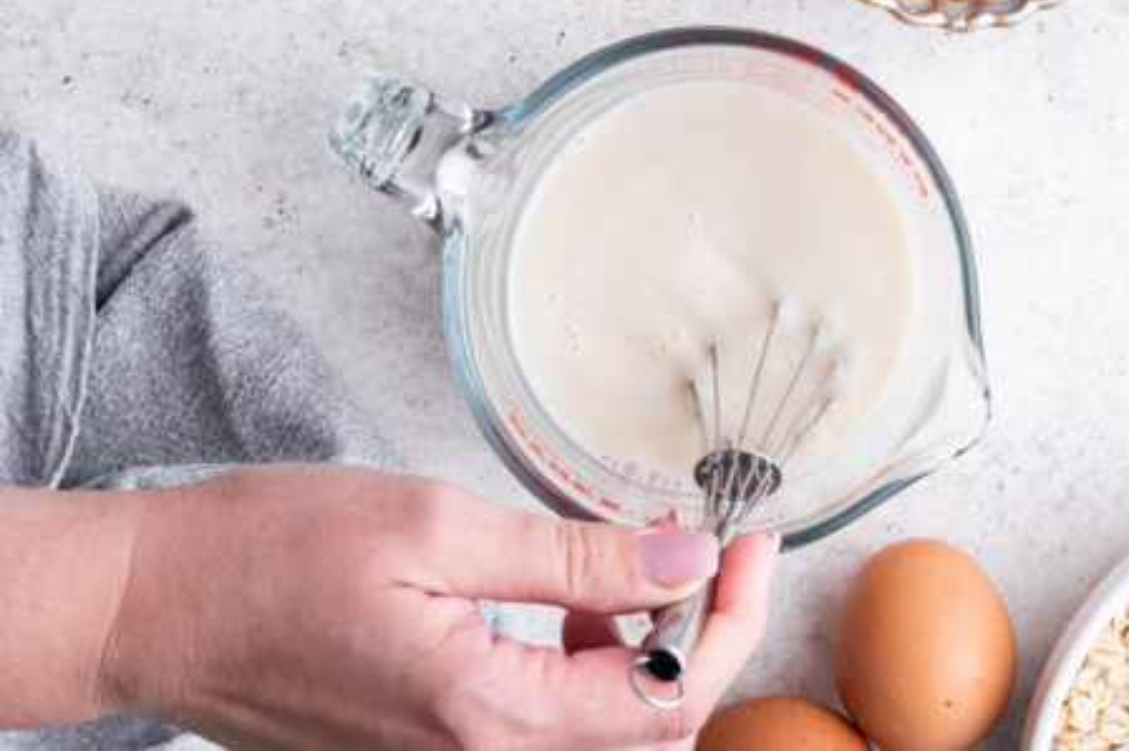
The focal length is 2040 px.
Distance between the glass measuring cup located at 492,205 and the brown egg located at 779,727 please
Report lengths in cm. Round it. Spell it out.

sixteen centimetres

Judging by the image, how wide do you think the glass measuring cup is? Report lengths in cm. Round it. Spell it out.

thirteen centimetres

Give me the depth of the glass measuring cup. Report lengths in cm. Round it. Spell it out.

fifty-two centimetres

